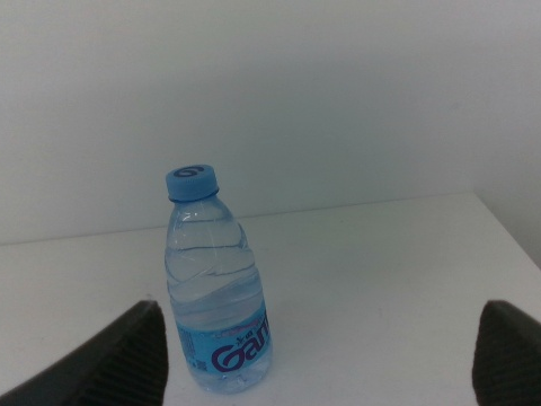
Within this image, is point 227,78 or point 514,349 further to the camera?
point 227,78

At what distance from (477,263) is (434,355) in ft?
0.490

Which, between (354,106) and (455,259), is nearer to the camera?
(455,259)

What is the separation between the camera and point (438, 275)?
0.479m

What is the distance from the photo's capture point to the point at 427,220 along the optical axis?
1.945 ft

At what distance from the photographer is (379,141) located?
0.624 m

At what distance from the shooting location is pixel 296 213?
2.176ft

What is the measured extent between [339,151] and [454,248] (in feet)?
0.612

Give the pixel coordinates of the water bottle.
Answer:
[213, 283]

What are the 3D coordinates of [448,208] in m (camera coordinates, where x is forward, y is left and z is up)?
(0.619, -0.218, -0.006)

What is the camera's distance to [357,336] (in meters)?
0.412

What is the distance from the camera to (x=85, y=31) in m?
0.581

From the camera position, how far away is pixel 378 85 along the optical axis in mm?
595

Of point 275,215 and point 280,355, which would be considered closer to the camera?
point 280,355

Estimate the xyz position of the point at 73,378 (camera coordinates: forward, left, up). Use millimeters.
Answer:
(83, 31, -28)

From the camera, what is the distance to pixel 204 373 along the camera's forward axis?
0.361 meters

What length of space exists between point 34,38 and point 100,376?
59.5cm

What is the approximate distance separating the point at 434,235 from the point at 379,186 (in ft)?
0.378
